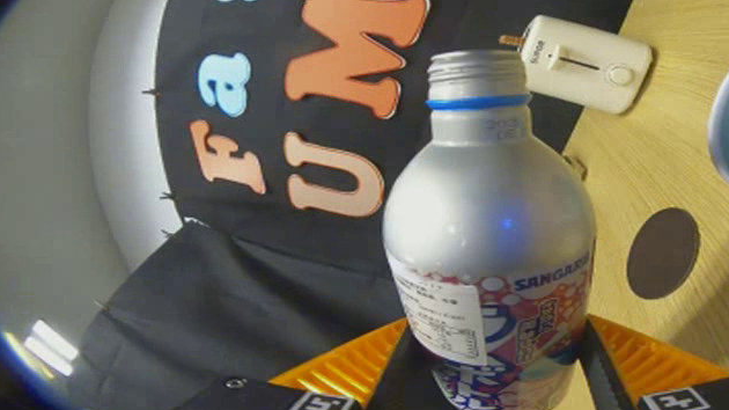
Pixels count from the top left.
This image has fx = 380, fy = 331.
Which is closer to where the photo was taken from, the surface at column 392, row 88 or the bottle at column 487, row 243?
the bottle at column 487, row 243
